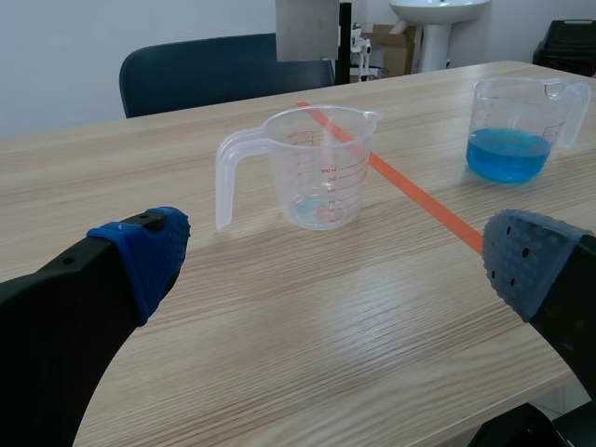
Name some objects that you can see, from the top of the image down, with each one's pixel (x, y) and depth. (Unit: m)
black case: [568, 46], 1.876 m
cardboard box: [398, 49], 1.801 m
dark blue chair: [160, 78], 0.632 m
clear plastic measuring cup: [517, 123], 0.339 m
clear plastic measuring cup: [318, 155], 0.269 m
orange tape strip: [468, 235], 0.309 m

